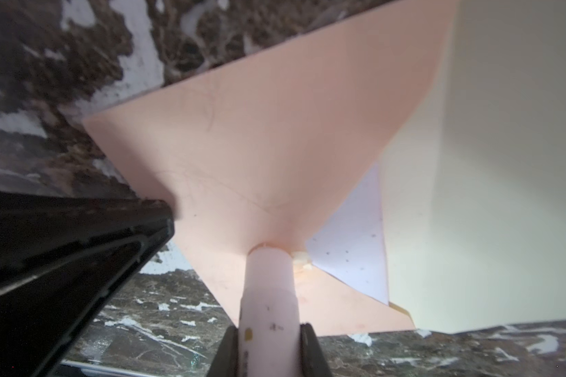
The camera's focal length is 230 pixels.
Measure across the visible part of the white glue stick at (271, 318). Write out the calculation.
Actual size ≈ 2.2 cm
Edges: (240, 318), (299, 318)
Size in pixels = 299 - 240 = 59 px
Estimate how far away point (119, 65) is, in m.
0.07
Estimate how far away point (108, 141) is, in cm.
8.4
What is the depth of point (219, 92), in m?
0.07
